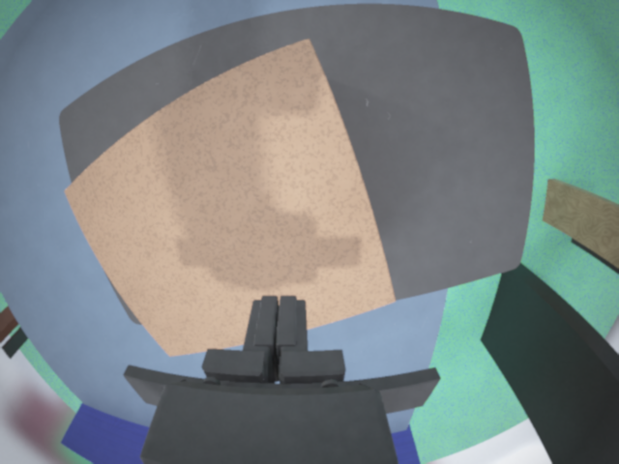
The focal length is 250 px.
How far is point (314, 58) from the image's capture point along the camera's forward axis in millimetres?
112

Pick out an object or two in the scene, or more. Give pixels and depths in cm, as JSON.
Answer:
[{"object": "box", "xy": [236, 207], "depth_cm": 14.3}]

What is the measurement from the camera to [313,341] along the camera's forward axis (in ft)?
0.999

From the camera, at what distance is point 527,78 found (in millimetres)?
175

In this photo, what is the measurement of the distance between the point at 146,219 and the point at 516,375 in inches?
60.80

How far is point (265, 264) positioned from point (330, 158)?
7.7cm

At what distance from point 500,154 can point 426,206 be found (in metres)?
0.112

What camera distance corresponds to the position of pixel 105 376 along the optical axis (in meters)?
0.376

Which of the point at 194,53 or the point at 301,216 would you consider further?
the point at 194,53

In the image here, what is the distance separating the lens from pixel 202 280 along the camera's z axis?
16.3 cm

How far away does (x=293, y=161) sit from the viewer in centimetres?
13.4

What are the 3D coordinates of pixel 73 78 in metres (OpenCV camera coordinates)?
(-0.282, -0.184, 0.166)

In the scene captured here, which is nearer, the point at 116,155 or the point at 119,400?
the point at 116,155

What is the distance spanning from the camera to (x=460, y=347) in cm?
124.8

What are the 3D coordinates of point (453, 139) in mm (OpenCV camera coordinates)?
(142, -91, 210)

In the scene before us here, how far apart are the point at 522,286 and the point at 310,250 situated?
49.09 inches

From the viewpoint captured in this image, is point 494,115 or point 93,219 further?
point 494,115

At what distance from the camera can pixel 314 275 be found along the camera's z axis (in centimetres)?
16.2
